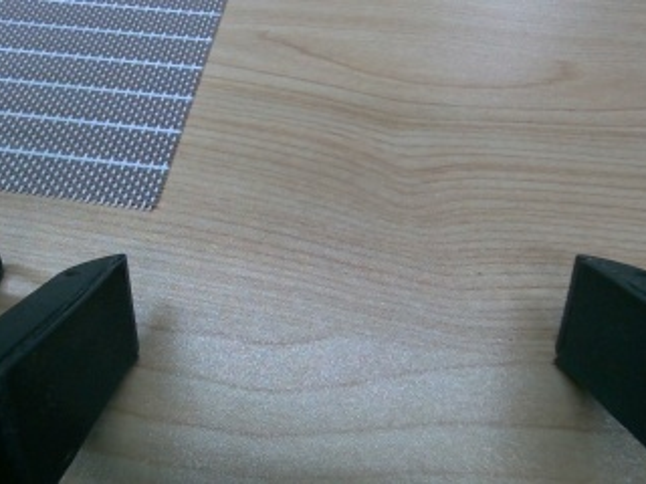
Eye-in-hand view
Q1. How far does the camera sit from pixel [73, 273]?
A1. 7.5 cm.

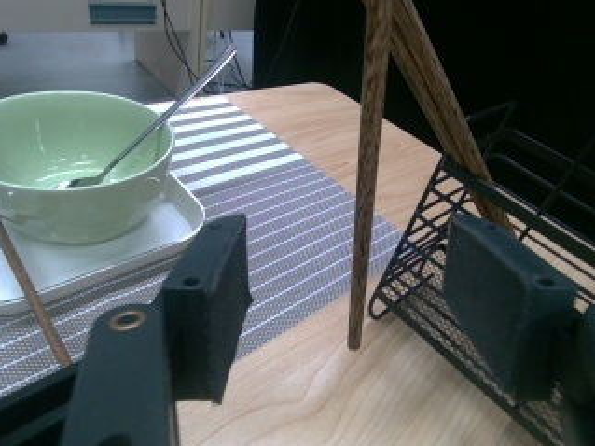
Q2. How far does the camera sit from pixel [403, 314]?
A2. 24.3 cm.

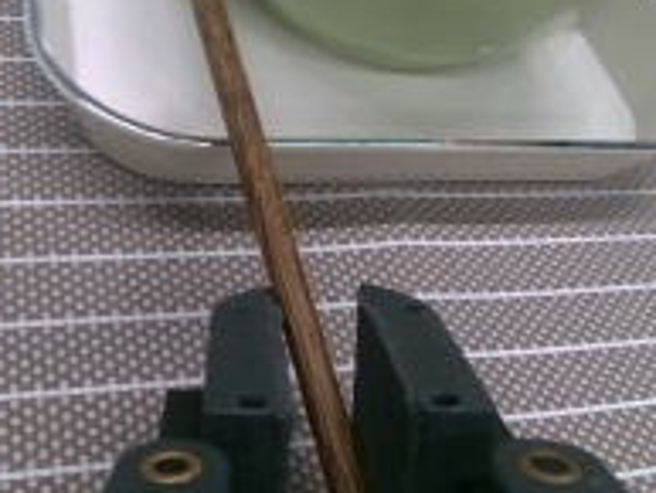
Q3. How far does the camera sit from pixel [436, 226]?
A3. 15.7 cm.

